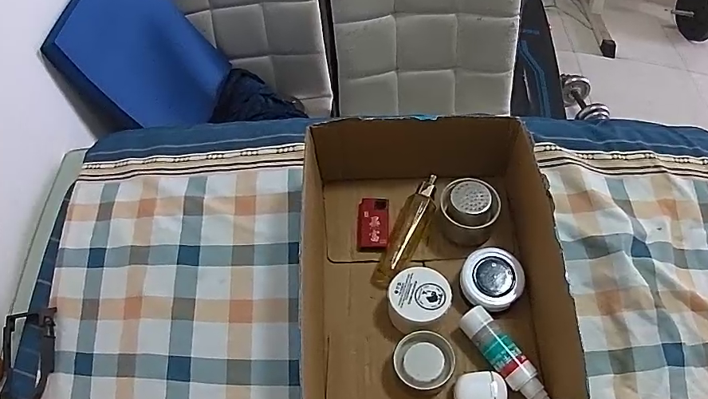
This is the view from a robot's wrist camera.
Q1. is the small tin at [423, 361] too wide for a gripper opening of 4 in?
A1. no

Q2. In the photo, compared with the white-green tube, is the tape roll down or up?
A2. up

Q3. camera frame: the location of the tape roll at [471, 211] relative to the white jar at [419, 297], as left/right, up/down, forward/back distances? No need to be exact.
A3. right by 2 in / up by 4 in / forward by 1 in

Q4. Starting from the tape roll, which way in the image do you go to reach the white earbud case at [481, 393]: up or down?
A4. down

